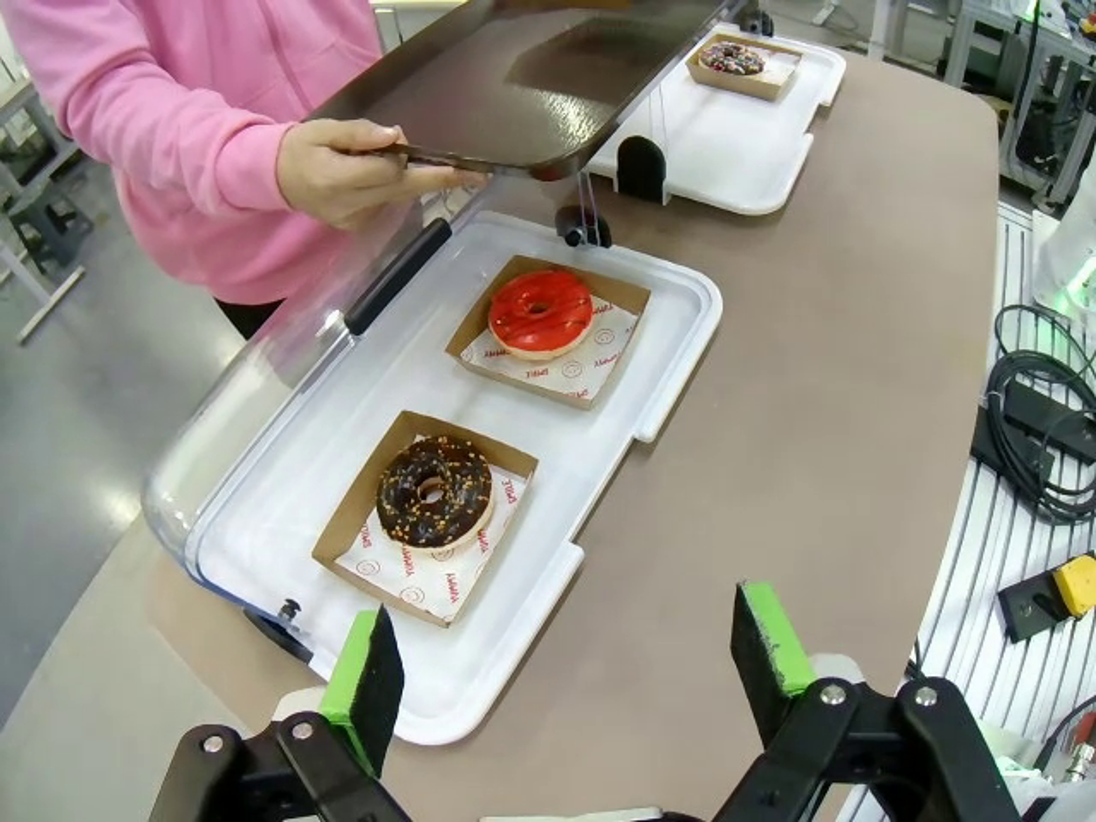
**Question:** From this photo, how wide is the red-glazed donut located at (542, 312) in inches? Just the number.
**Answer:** 3.6

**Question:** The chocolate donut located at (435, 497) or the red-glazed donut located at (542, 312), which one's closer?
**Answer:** chocolate donut

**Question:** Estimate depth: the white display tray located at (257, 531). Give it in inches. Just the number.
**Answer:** 19.5

